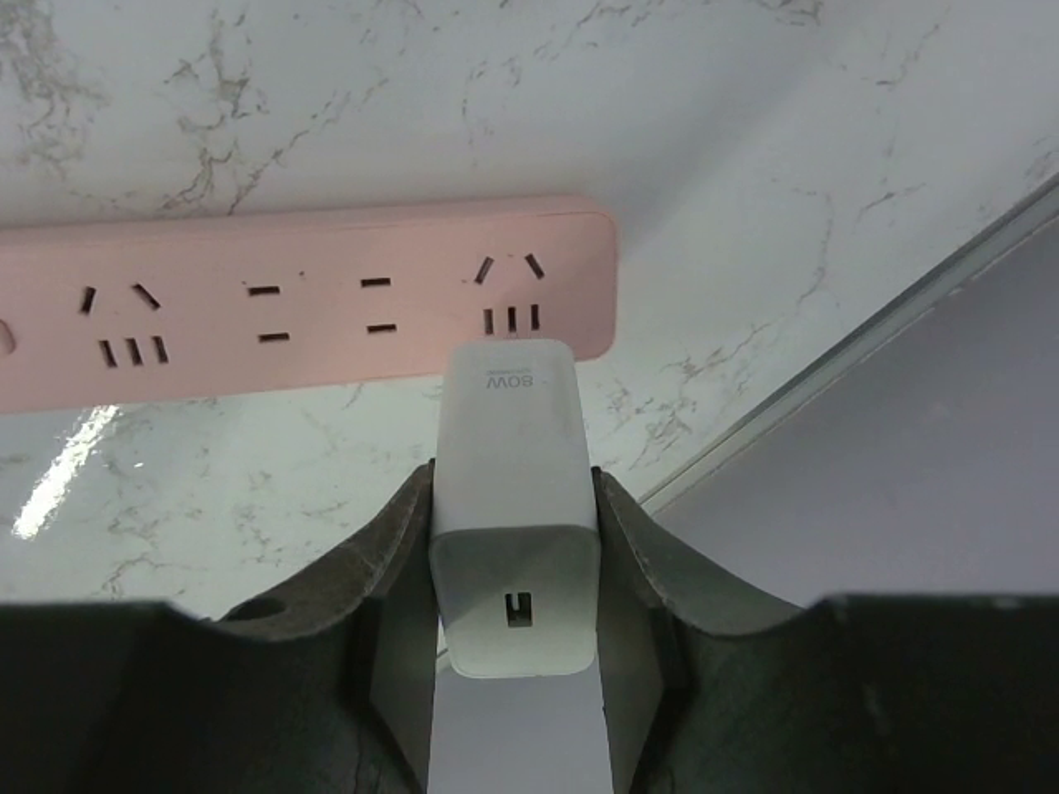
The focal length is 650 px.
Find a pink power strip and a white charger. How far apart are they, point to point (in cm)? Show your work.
Pink power strip: pixel (167, 310), depth ≈ 16.3 cm
White charger: pixel (513, 525), depth ≈ 11.4 cm
Gap in the image plane ≈ 9.9 cm
Depth gap = 16.3 − 11.4 = 4.9 cm
Straight-line distance = √(gap in the image plane² + depth gap²) = √(9.9² + 4.9²) = 11.0 cm
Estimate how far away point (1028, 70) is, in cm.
19.0
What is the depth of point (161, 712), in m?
0.038
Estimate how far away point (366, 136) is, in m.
0.171
